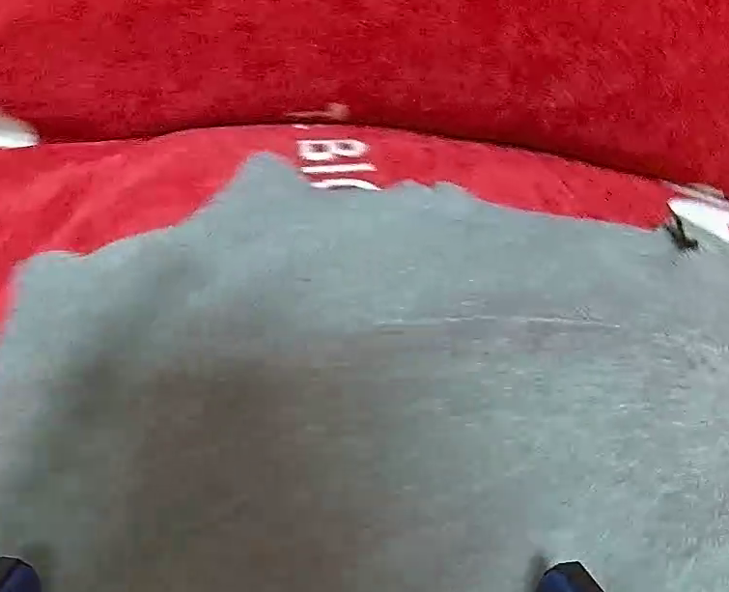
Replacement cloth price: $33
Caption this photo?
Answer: A close-up wrist-camera view of grey material lying against red fabric with white lettering.
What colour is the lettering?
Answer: White
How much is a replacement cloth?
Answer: A replacement cloth costs $33.
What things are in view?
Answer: Red fabric with white letters, a grey surface, white objects at the left and right edges, and dark gripper tips at the bottom.
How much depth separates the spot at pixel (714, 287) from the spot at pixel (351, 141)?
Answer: 8cm
